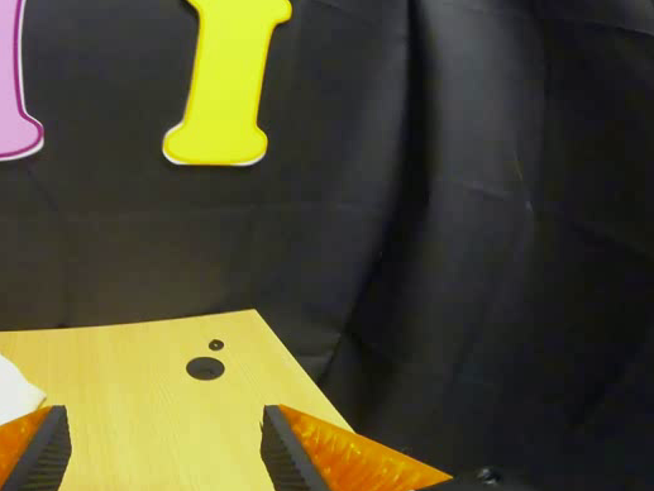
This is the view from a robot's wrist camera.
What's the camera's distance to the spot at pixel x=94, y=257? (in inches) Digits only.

19.7

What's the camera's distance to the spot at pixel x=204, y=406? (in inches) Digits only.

18.1

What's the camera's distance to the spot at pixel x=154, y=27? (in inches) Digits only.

15.9

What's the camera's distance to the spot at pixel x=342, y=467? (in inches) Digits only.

4.1

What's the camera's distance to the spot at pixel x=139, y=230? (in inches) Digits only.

20.7

